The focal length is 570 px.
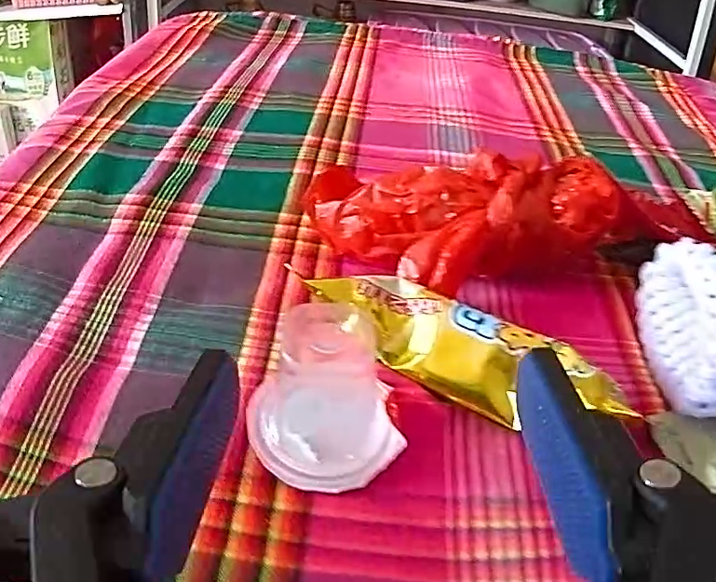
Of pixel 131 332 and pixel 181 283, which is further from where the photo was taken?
pixel 181 283

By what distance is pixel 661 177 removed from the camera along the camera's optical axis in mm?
316

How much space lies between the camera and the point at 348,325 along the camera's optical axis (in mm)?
152

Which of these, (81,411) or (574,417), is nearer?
(574,417)

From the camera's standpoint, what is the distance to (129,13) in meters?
0.831

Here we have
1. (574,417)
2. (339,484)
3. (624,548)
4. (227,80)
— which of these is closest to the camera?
(624,548)

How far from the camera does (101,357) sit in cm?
18.8

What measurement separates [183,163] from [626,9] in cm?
126.8

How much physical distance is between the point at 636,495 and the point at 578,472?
0.010 meters

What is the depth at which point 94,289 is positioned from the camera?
21.2 centimetres

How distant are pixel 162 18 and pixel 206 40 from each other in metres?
0.572

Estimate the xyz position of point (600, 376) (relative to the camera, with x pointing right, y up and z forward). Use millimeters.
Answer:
(73, -28, 164)

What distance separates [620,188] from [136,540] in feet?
0.675

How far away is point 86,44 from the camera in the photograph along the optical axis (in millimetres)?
979

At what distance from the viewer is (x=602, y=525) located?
70mm

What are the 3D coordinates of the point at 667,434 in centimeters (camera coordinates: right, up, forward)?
(10.5, -5.3, 17.3)

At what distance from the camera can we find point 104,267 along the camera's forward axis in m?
0.221

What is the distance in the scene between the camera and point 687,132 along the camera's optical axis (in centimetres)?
37.0

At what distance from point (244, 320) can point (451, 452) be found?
3.45 inches

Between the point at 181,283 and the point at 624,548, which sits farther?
the point at 181,283

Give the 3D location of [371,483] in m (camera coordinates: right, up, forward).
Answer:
(0.004, -0.057, 0.162)

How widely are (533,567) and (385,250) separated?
0.127 meters

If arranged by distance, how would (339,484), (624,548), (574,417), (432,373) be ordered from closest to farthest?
(624,548) < (574,417) < (339,484) < (432,373)
